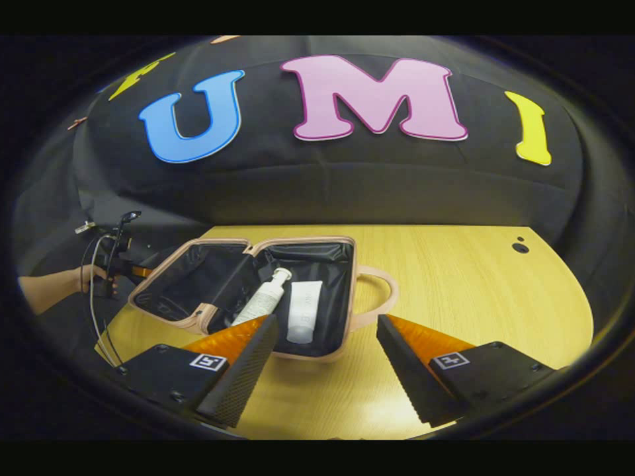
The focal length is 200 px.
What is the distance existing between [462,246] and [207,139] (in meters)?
0.742

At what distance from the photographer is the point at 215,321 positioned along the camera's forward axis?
26.9 centimetres

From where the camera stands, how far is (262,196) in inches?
20.58

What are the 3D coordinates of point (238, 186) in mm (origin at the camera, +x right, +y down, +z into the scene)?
(-217, -164, 503)

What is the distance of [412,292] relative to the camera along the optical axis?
340 mm

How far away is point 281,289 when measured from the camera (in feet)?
1.173

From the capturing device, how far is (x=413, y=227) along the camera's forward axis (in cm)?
53.0

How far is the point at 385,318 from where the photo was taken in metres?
0.129

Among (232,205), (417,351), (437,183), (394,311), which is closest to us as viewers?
(417,351)

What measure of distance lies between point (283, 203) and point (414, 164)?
1.176 ft

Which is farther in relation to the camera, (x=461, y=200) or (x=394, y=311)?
(x=461, y=200)

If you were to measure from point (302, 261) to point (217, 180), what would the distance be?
13.90 inches

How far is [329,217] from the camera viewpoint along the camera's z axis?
1.836 feet

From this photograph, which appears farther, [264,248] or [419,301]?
[264,248]

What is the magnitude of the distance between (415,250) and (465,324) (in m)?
0.245

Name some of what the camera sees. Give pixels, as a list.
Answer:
- open suitcase (321,354)

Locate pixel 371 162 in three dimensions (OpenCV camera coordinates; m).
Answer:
(0.120, -0.196, 0.413)

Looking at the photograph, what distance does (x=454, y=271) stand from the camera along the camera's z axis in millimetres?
365
